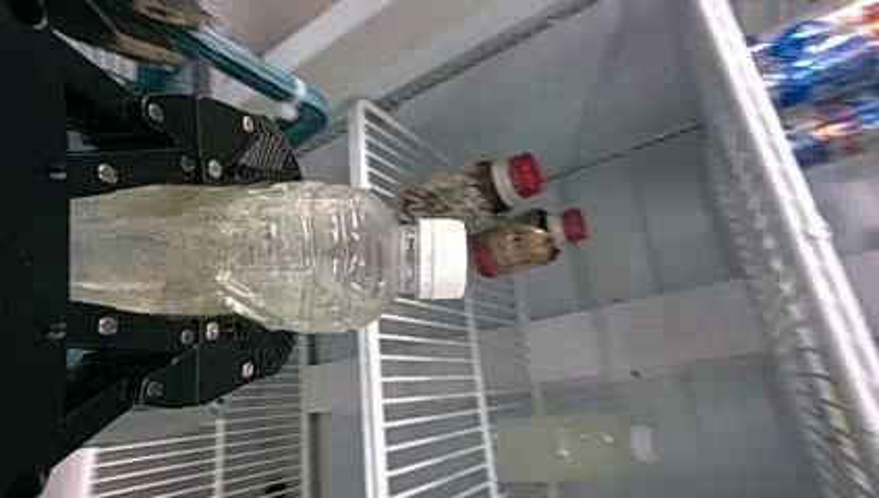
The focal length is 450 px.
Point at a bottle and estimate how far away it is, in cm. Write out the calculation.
Pixel: (295, 254)
Opposite edges: (268, 187), (268, 326)
Size in pixels = 326 - 187 = 139 px
Actual size ≈ 4.6 cm
Depth = focal length · actual size / size in pixels = 450 · 4.6 / 139 = 14.9 cm
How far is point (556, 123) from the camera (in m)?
0.52
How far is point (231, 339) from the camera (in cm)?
14.3
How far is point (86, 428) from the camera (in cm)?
10.2
